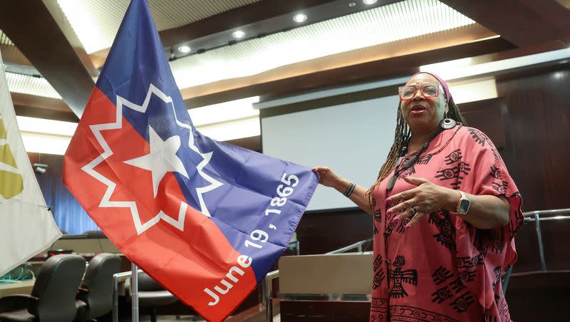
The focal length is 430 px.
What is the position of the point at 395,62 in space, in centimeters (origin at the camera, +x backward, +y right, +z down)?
(-554, 142, -127)

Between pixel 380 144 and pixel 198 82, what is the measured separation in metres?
2.95

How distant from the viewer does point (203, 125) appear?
829cm

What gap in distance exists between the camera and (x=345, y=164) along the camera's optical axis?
6.20m

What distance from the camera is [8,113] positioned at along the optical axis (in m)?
1.70

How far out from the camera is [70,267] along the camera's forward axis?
11.3 ft

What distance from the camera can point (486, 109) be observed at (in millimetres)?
5844

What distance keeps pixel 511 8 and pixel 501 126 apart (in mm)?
2106

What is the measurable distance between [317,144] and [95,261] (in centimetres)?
349

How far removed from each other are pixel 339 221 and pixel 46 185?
581 cm

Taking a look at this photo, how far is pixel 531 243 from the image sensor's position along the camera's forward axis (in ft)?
18.0

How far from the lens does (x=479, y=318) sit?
3.33ft

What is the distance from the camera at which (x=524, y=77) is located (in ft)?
19.0

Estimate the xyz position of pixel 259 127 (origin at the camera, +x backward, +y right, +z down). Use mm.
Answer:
(-7684, -451, -603)

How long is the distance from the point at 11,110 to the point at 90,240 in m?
4.65

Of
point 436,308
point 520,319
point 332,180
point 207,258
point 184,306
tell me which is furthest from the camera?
point 184,306

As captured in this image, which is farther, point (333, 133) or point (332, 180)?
point (333, 133)

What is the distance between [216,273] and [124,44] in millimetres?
935

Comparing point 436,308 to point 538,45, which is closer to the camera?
point 436,308

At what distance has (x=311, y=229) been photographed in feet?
21.3

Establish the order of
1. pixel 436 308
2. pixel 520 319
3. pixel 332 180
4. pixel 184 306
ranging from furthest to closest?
1. pixel 184 306
2. pixel 520 319
3. pixel 332 180
4. pixel 436 308

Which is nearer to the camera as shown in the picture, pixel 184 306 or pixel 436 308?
pixel 436 308

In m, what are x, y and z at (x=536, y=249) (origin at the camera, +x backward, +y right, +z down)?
(-5.47, 3.20, 1.13)
